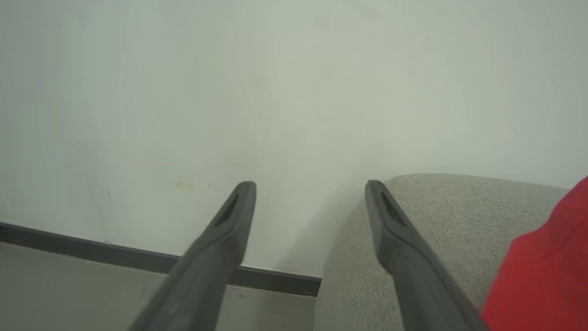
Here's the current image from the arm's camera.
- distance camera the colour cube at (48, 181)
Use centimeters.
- colour cube not visible
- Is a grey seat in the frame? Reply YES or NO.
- YES
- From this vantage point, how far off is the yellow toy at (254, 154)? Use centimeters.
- no yellow toy visible
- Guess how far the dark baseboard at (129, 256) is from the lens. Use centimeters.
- 51.9 centimeters
